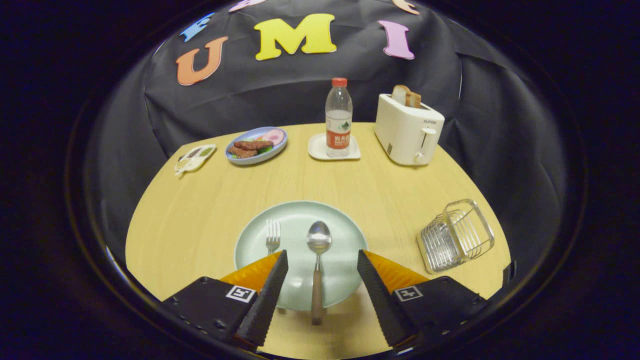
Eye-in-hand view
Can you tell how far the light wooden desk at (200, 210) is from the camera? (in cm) 30.7 centimeters, roughly.
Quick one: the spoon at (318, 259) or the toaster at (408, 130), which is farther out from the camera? The toaster is farther.
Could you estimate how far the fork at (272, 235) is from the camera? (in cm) 26.0 centimeters.
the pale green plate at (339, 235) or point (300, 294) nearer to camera Point (300, 294).
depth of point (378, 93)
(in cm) The camera is 59.5 centimeters from point (378, 93).
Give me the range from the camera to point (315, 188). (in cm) Around 35.6 centimeters.
